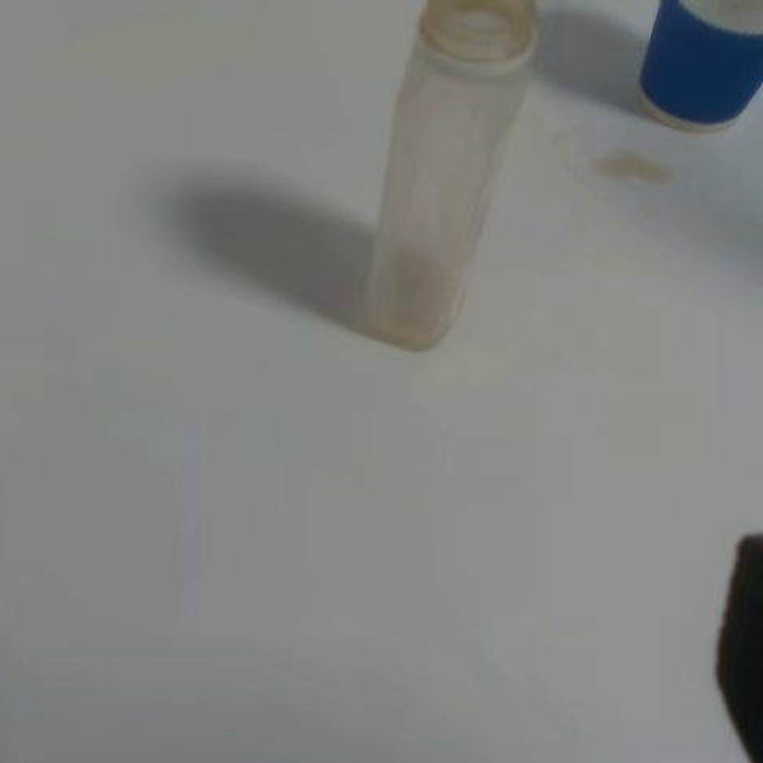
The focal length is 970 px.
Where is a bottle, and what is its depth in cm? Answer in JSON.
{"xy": [468, 71], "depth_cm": 34.1}
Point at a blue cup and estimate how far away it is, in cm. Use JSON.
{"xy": [704, 60], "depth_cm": 51.2}
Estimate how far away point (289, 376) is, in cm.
43.0
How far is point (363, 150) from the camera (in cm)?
53.3
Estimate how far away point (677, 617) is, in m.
0.368
